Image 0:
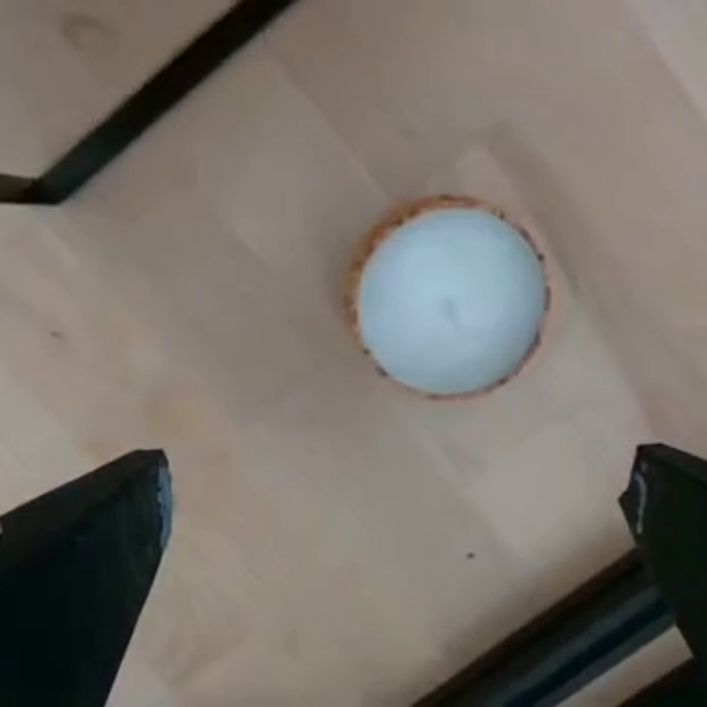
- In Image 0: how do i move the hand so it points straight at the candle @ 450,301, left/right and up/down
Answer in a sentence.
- Move 0.02 metres to the right and 0.01 metres up to align with the candle @ 450,301.
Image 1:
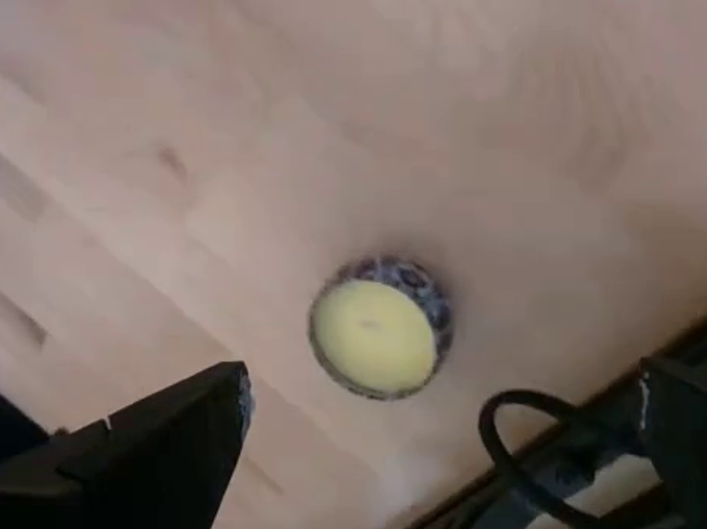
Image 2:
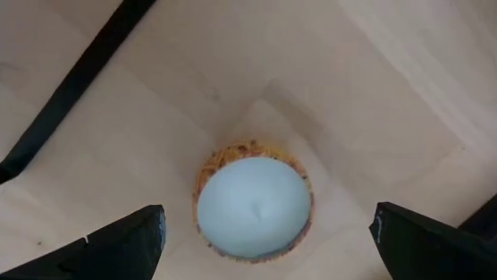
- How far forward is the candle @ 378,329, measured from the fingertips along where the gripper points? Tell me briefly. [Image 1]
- Something like 0.10 metres.
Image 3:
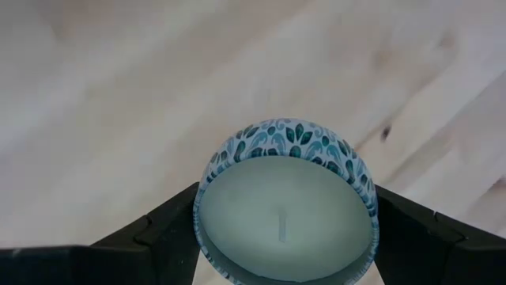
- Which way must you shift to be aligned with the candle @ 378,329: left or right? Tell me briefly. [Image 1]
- Left, I think.
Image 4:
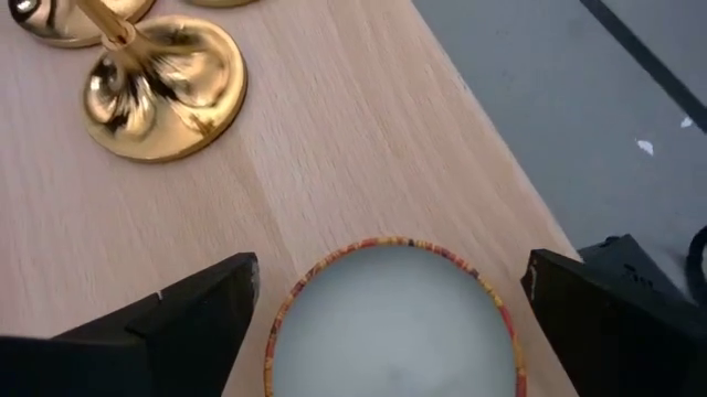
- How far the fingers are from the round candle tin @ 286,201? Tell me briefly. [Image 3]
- 0.02 metres.
